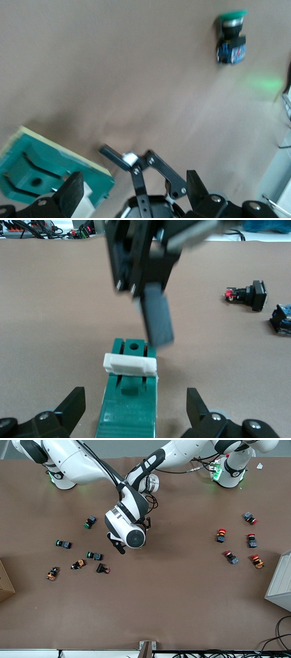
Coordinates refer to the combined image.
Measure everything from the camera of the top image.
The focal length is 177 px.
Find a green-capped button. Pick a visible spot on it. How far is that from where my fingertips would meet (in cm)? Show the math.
Where the fingertips would meet: pixel (134, 173), depth ~ 16.4 cm
Green-capped button: pixel (232, 38), depth ~ 26.8 cm
Forward = object depth - fingertip depth = 26.8 - 16.4 = 10.4 cm
Right of the fingertips ~ 14.3 cm
Down from the fingertips ~ -16.9 cm
Straight-line distance = sqrt(forward**2 + right**2 + down**2) = sqrt(10.4**2 + 14.3**2 + (-16.9)**2) = 24.5 cm
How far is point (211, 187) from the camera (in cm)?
40.7
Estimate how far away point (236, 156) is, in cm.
43.3
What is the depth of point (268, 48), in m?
0.379
